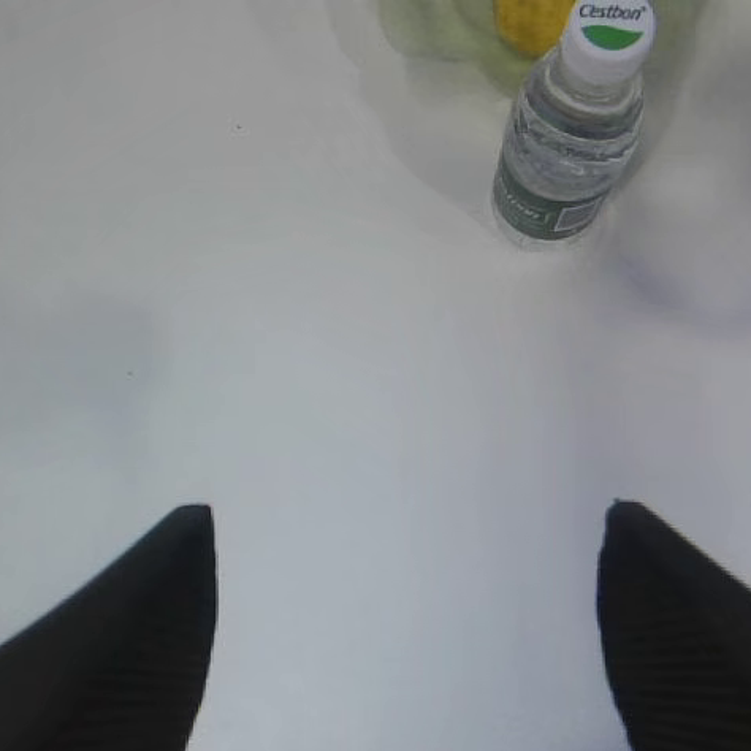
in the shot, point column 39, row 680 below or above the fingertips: below
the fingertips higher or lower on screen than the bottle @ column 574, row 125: lower
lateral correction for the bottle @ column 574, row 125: right
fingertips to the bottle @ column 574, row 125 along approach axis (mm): 240
